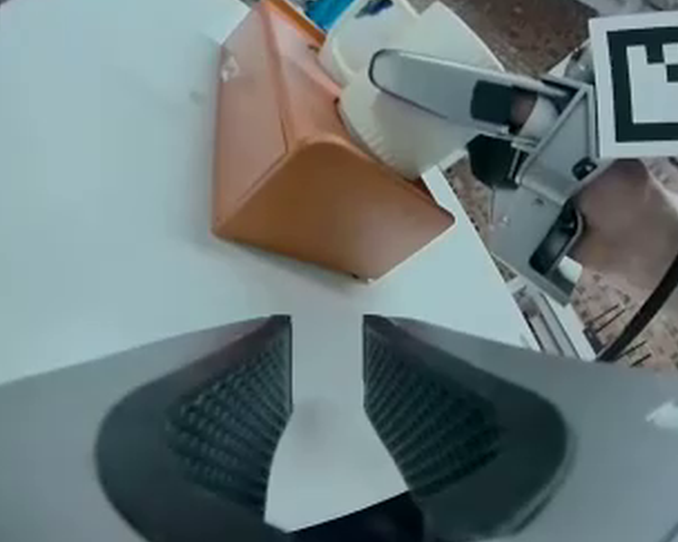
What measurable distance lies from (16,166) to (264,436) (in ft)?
0.463

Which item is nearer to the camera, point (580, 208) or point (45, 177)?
point (45, 177)

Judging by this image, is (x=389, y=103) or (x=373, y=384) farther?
(x=389, y=103)

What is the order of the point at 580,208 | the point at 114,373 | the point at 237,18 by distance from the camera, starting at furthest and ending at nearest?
the point at 237,18 > the point at 580,208 > the point at 114,373

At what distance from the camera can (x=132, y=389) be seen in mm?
70

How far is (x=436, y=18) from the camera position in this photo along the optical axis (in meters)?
0.150

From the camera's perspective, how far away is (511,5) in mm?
2356

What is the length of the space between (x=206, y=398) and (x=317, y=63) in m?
0.265

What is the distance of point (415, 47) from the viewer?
0.522 ft

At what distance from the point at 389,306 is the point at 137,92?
0.244 metres

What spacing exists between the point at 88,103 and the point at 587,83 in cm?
25.8

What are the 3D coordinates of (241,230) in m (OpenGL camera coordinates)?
(-0.052, 0.020, -0.180)

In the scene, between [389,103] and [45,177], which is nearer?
[45,177]

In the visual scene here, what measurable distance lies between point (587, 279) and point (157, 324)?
7.429 ft

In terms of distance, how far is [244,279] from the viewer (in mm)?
182

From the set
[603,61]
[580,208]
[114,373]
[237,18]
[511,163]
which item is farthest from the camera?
[237,18]

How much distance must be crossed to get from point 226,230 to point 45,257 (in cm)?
8.9

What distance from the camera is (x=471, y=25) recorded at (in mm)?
2656

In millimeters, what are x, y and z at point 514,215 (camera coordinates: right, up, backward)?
(96, 26, -173)

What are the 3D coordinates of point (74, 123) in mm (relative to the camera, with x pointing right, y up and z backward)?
(-133, 63, -130)

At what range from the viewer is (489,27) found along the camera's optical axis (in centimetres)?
250.3

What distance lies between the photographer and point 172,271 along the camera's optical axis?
15.0 cm

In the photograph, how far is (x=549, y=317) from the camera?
4.187 ft
